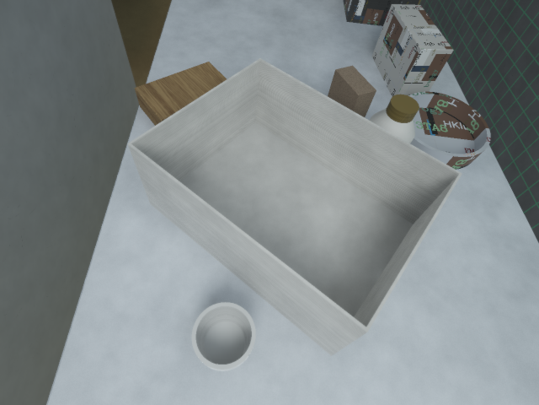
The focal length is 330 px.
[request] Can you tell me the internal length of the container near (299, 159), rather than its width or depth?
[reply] Roughly 24.2 cm.
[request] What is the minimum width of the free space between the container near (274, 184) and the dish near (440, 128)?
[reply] Roughly 9.6 cm.
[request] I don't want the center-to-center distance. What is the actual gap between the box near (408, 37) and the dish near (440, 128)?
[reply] Roughly 1.1 cm.
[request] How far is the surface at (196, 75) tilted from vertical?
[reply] Roughly 90 deg.
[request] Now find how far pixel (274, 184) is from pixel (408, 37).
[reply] Roughly 29.1 cm.
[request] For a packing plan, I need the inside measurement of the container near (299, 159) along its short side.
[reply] Roughly 18.0 cm.
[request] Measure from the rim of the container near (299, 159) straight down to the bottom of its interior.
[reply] Roughly 9.5 cm.
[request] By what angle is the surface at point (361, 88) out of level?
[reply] Roughly 0 deg.
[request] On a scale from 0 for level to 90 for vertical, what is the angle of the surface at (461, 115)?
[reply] Roughly 87 deg.
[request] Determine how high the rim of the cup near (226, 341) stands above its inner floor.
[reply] Roughly 3.5 cm.
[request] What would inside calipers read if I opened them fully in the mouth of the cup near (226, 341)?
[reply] Roughly 4.5 cm.
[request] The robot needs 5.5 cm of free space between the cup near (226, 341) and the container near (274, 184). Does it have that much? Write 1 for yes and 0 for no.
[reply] 0
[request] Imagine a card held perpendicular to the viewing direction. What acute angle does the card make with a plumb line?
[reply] Roughly 56 deg.
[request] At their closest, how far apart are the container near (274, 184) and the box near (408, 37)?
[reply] Roughly 18.5 cm.
